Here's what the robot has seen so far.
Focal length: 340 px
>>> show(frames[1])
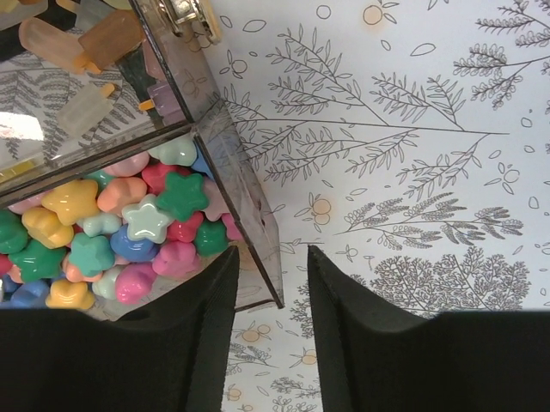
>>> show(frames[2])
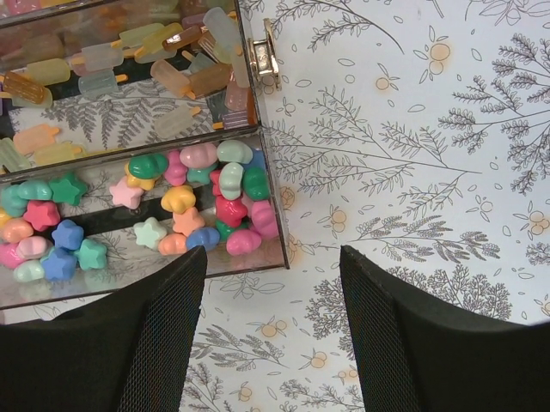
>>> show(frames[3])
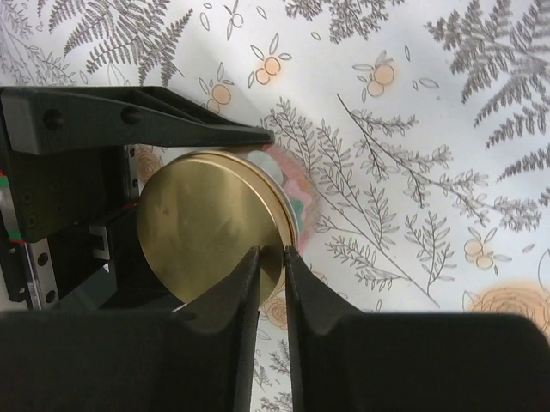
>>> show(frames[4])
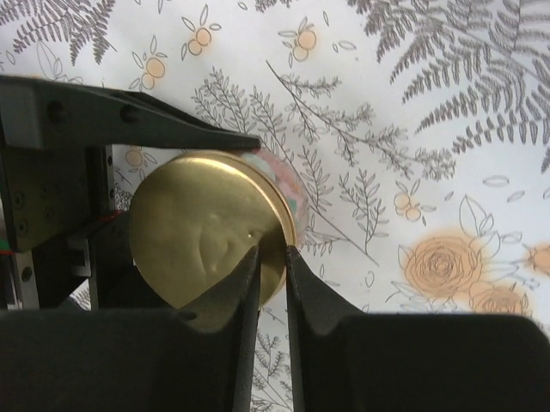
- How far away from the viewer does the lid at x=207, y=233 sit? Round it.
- Roughly 0.16 metres from the viewpoint.
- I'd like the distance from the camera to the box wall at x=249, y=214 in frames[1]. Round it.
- It's about 0.13 metres away.
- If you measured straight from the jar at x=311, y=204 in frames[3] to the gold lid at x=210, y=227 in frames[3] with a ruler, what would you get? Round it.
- My estimate is 0.07 metres.
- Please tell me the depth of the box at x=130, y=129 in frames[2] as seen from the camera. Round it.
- Maybe 0.24 metres.
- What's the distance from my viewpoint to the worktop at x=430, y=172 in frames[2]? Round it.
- Close to 0.24 metres.
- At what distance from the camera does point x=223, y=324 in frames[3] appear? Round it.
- 0.06 metres from the camera.
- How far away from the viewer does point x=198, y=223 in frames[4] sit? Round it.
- 0.15 metres.
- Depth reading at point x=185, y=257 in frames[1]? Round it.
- It's roughly 0.17 metres from the lens.
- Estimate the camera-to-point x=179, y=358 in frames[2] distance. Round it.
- The camera is 0.11 metres from point x=179, y=358 in frames[2].
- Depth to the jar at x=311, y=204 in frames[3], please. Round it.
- Estimated at 0.20 metres.
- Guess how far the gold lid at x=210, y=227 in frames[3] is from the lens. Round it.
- The gold lid at x=210, y=227 in frames[3] sits about 0.16 metres away.
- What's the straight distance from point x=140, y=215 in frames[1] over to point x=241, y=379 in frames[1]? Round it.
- Just about 0.16 metres.
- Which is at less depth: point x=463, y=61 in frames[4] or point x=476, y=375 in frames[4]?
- Should be point x=476, y=375 in frames[4].
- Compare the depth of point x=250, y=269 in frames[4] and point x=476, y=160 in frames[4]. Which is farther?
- It would be point x=476, y=160 in frames[4].
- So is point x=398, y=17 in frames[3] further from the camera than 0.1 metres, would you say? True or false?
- True
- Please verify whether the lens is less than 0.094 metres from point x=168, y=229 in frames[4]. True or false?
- False
